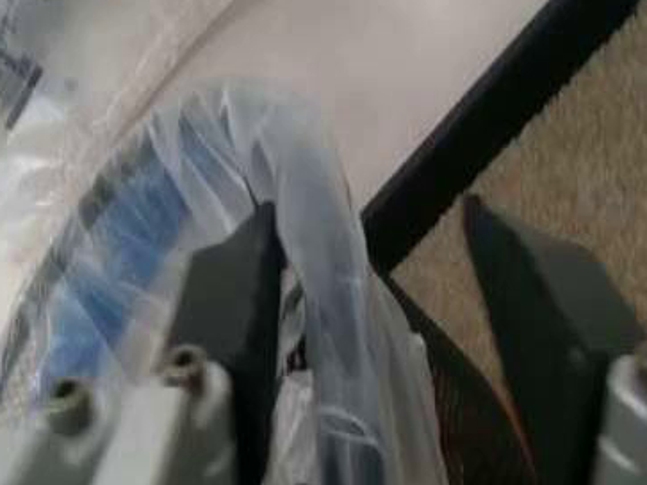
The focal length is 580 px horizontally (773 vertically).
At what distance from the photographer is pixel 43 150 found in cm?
36.1

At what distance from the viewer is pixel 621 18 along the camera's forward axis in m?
0.40

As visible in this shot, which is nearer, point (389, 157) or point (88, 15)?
point (88, 15)

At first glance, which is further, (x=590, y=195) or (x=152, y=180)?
(x=590, y=195)

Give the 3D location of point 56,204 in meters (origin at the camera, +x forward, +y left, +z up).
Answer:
(0.379, 0.177, 0.019)

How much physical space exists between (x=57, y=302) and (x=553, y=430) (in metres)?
0.18

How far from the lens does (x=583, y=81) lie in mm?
407

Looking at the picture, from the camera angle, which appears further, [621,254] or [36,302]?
[621,254]

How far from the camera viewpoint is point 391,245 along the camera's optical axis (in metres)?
0.46

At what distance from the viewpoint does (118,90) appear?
35.4 centimetres

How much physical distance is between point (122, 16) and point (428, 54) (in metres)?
0.20

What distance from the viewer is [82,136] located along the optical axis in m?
0.36

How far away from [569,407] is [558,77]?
356 millimetres

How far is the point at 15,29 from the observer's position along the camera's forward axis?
32.3 cm

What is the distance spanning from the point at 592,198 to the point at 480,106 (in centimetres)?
8.9

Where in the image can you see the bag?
(303, 270)

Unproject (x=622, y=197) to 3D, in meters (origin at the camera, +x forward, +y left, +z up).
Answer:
(0.362, -0.186, 0.021)

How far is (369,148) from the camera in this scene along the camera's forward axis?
424 millimetres
